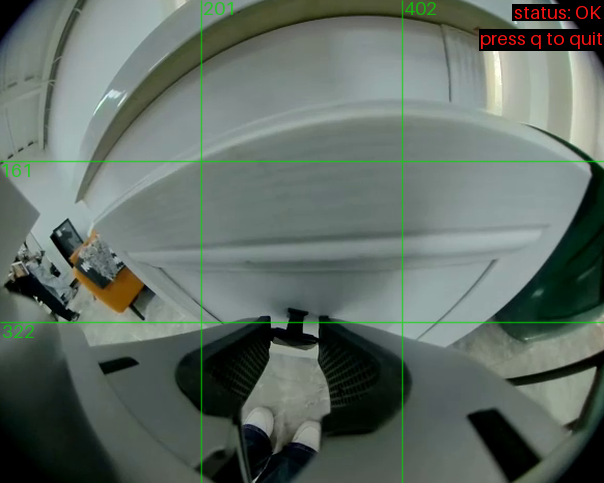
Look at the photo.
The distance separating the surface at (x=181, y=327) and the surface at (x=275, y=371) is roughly 23.4 inches.
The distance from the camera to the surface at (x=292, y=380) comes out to 16.8 inches.
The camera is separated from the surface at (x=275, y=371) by 17.9 inches.
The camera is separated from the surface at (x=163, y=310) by 28.6 inches.
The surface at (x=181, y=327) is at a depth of 25.6 inches.
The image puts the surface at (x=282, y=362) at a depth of 18.8 inches.
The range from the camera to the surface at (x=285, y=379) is 16.9 inches.
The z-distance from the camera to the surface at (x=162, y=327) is 25.4 inches.
